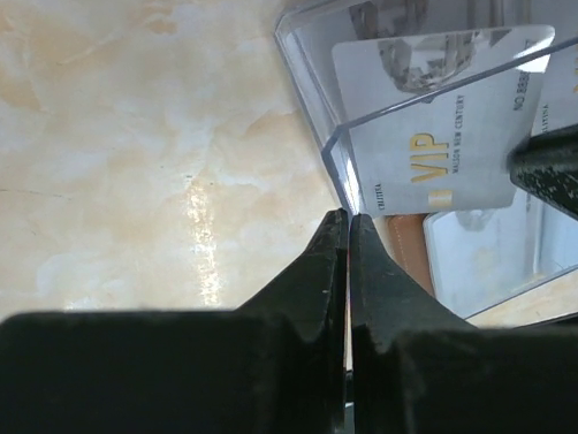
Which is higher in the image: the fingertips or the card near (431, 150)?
In the image, the card near (431, 150) appears higher than the fingertips.
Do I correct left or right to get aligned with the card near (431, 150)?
Right, I think.
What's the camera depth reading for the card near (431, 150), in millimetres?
170 mm.
